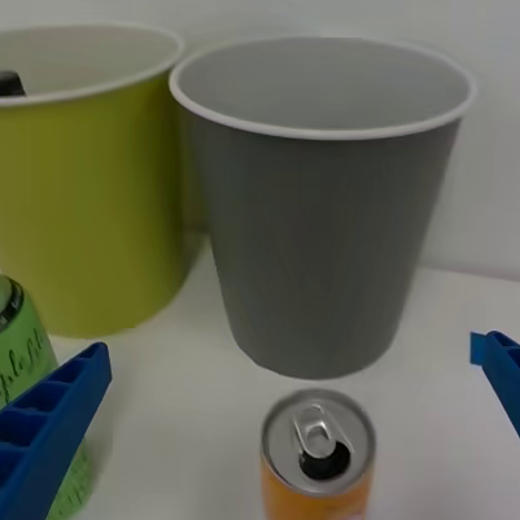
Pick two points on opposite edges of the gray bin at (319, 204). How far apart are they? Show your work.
Physical size ≈ 28.4 cm
Edge pixels: (322, 38), (322, 379)
Size in the image = 379 - 38 = 341 px
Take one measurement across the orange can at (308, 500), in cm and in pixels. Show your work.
Physical size ≈ 4.8 cm
Edge pixels: (263, 497), (367, 506)
Size in the image = √((367 - 263)² + (506 - 497)²) = 104 px
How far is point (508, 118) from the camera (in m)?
0.436
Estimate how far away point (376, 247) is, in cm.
33.7
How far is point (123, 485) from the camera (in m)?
0.338
